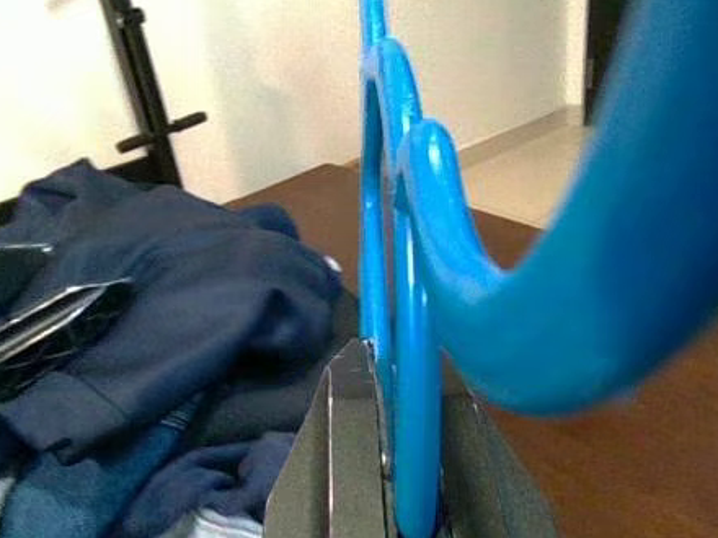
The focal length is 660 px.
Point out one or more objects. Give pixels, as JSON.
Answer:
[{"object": "blue wire", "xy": [400, 429]}]

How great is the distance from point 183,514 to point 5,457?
7.2 centimetres

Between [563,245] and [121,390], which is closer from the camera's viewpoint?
[563,245]

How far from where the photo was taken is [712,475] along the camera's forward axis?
0.38 meters

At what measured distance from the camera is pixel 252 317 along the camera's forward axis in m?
0.29

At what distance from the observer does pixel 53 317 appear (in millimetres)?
260

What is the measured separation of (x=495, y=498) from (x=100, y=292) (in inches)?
9.26

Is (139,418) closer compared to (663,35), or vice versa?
(663,35)

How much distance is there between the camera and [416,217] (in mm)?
63

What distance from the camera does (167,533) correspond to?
228 millimetres

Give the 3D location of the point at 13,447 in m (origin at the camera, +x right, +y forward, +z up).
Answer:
(-0.129, 0.240, -0.066)

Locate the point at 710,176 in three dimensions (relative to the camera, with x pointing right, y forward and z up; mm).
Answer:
(19, 36, 5)

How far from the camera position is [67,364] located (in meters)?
0.26

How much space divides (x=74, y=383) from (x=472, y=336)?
0.24 meters

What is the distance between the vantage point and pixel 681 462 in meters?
0.39

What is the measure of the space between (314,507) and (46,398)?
20.9 centimetres

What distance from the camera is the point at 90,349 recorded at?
266mm
